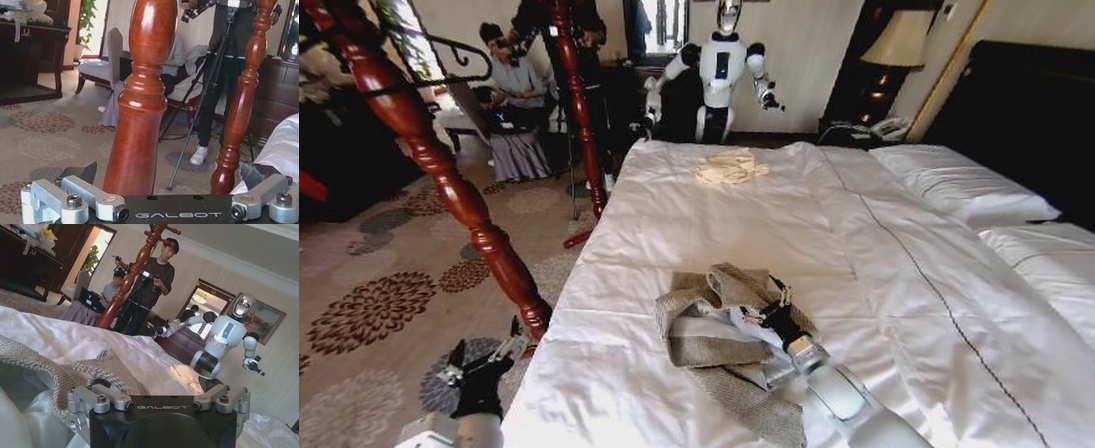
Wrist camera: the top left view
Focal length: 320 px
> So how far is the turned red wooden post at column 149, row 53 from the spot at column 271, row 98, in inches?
113.0 inches
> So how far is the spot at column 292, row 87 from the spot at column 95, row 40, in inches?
146.6 inches
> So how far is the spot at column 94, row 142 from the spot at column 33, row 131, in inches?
19.4 inches
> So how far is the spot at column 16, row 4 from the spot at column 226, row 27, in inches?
76.9 inches
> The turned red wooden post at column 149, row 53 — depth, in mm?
519 millimetres
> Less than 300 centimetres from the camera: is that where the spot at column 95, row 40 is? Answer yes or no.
No
